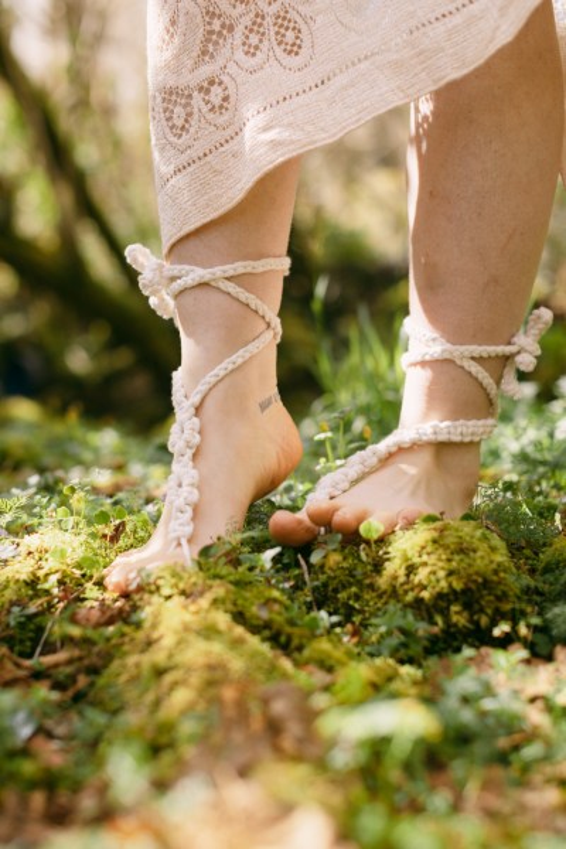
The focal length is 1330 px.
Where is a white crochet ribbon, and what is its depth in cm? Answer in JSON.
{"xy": [183, 403], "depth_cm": 114.2}
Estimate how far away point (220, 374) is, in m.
1.130
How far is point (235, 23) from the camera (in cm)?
111.3
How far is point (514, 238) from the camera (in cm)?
113.0
